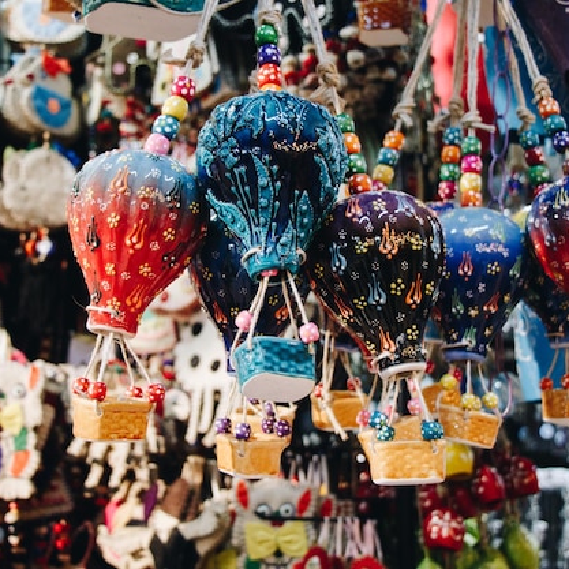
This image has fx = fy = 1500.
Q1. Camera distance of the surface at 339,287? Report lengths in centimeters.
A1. 83.8 cm.

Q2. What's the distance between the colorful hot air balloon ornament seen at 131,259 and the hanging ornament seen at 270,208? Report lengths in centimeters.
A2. 8.3 cm.

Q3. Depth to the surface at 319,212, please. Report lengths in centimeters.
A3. 81.7 cm.

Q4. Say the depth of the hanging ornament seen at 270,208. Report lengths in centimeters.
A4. 79.9 cm.

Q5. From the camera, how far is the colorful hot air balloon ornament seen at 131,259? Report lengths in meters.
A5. 0.820 m.

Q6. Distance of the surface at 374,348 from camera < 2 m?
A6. Yes.

